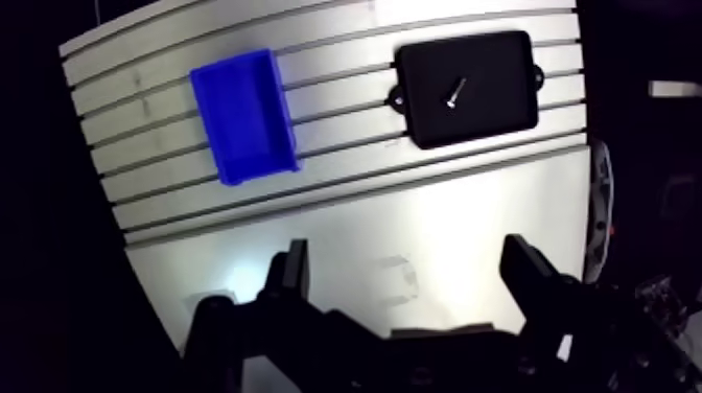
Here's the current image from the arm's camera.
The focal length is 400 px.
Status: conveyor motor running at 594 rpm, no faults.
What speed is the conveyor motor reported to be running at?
The conveyor motor is running at 594 rpm.
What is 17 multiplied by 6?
102
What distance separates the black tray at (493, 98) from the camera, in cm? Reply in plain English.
From the lens, the black tray at (493, 98) is about 54.1 centimeters away.
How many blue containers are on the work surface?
There is one blue container.
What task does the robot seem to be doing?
Picking and sorting small parts
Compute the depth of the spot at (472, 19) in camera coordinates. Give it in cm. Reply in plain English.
From where the picture was taken, the spot at (472, 19) is about 50.5 centimeters away.
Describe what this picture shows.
A dark gripper is held over a pale, grooved work surface with an empty blue bin and a black tray holding a small silver screw-like part.
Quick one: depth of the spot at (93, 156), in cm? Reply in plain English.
The z-distance from the camera to the spot at (93, 156) is 56.1 centimeters.
